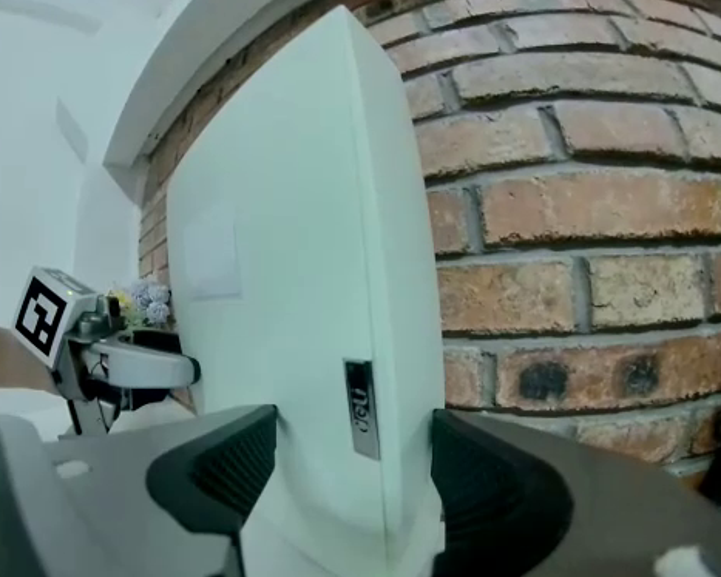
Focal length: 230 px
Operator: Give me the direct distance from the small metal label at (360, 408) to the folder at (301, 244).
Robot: Straight line: 5.8 cm.
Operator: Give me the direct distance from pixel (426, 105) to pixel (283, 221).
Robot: Straight line: 17.6 cm.
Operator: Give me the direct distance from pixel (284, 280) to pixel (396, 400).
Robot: Straight line: 5.8 cm.
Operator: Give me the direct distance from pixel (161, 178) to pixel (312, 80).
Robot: Straight line: 65.5 cm.
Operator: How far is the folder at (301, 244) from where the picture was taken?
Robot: I'd estimate 8.0 cm.
